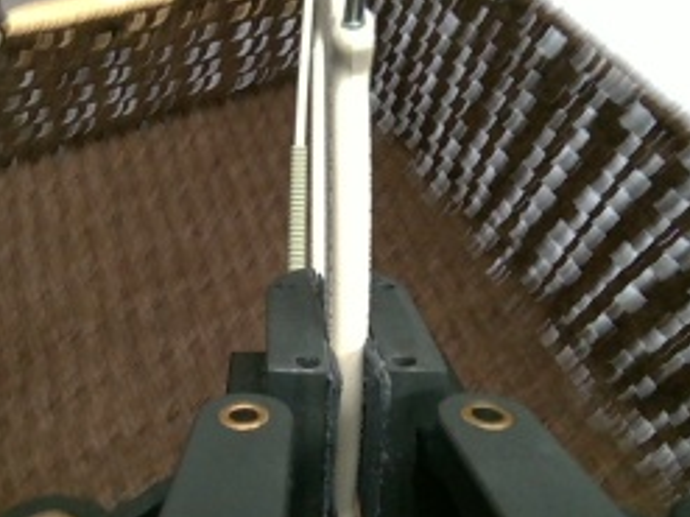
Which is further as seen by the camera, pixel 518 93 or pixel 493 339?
pixel 493 339

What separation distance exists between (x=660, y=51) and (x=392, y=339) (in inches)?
17.03

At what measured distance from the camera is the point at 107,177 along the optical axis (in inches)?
11.84

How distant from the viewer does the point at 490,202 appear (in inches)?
11.64

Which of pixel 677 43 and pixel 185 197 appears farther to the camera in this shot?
pixel 677 43

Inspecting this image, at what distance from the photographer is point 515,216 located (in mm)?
284

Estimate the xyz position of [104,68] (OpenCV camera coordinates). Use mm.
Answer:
(-119, -94, 290)

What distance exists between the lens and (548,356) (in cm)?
28.4

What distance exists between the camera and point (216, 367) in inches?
10.07

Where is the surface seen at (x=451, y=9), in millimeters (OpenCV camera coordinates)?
(44, -106, 270)

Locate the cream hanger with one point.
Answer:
(347,202)

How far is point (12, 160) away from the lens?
0.296 m

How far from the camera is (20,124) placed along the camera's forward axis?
0.286 m

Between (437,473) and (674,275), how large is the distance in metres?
0.181

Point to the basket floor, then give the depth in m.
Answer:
(23, 339), 0.247 m

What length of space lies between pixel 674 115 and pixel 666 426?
4.81 inches

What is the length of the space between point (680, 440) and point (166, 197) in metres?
0.247

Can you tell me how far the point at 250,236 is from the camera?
11.64 inches

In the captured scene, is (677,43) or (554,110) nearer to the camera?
(554,110)
